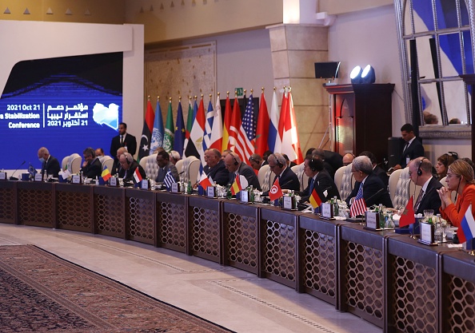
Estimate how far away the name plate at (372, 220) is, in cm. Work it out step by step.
Endpoints: (372, 210), (372, 230)
Real span ≈ 14.1 cm
Span in pixels = 230 − 210 = 20 px
Focal length ≈ 850 px
Depth = focal length × real span ÷ span in pixels = 850 × 14.1 ÷ 20 = 599.2 cm
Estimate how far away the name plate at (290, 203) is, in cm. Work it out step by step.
Endpoints: (288, 194), (288, 210)
Real span ≈ 13.8 cm
Span in pixels = 210 − 194 = 16 px
Depth = focal length × real span ÷ span in pixels = 850 × 13.8 ÷ 16 = 733.1 cm
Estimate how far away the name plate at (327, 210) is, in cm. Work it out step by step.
Endpoints: (327, 201), (327, 219)
Real span ≈ 14.4 cm
Span in pixels = 219 − 201 = 18 px
Depth = focal length × real span ÷ span in pixels = 850 × 14.4 ÷ 18 = 680.0 cm
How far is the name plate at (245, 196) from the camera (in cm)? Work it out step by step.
Endpoints: (245, 189), (245, 203)
Real span ≈ 13.4 cm
Span in pixels = 203 − 189 = 14 px
Depth = focal length × real span ÷ span in pixels = 850 × 13.4 ÷ 14 = 813.6 cm
